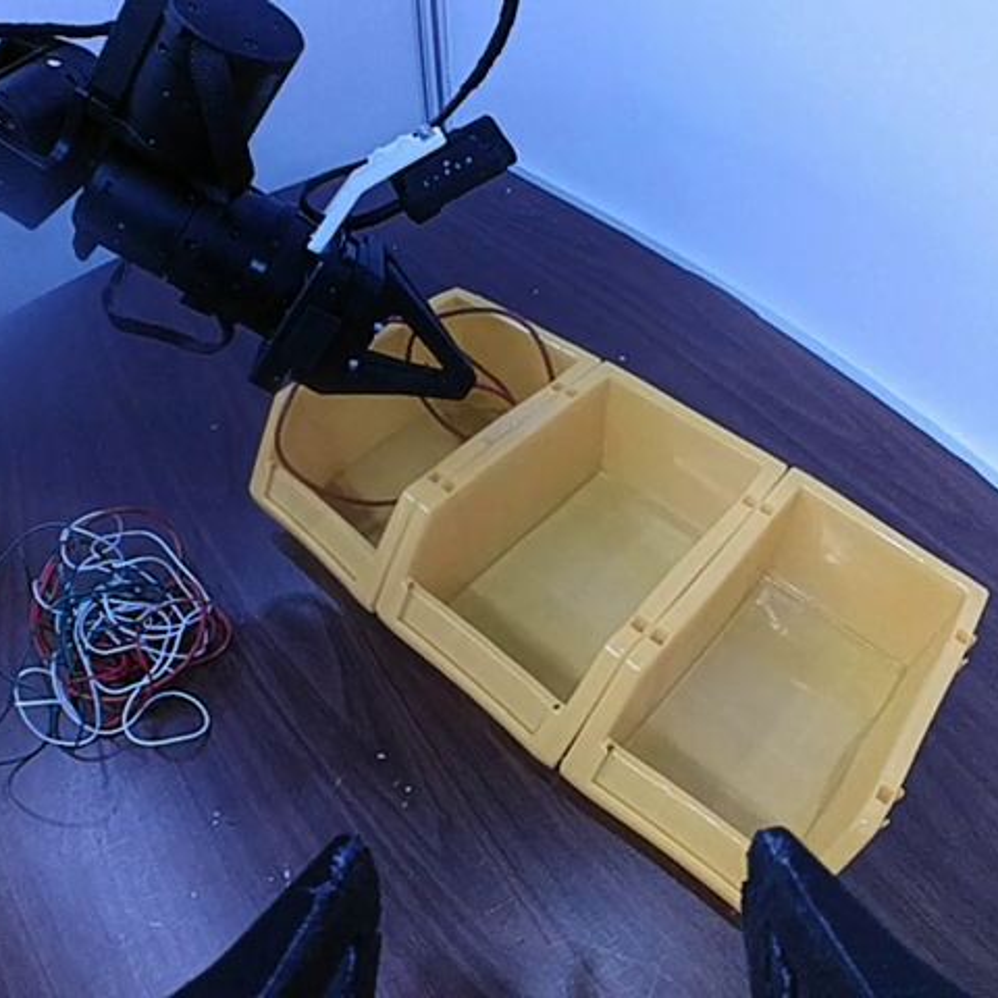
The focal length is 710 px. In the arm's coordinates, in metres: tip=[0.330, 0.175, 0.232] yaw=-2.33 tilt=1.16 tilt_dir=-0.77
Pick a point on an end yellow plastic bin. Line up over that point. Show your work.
End yellow plastic bin: at (778, 701)
Where the gripper would land: (548, 972)
Offset right in the image: about 0.119 m
Offset up in the image: about 0.129 m
Image right, in the arm's axes = (cos(yaw), sin(yaw)) = (cos(-2.33), sin(-2.33)) = (-0.688, -0.725)
Image up, in the arm's axes = (-sin(yaw), cos(yaw)) = (0.725, -0.688)
Move = offset right * image right + offset up * image up = 0.119 * (-0.688, -0.725) + 0.129 * (0.725, -0.688) = (0.012, -0.175) m
Target = tip + move = (0.330, 0.175) + (0.012, -0.175) = (0.342, 0.000) m
Distance to move = sqrt(0.012^2 + (-0.175)^2) = 0.175 m
Lined up before the move (within 0.02 m)? 0.175 >= 0.02, so no
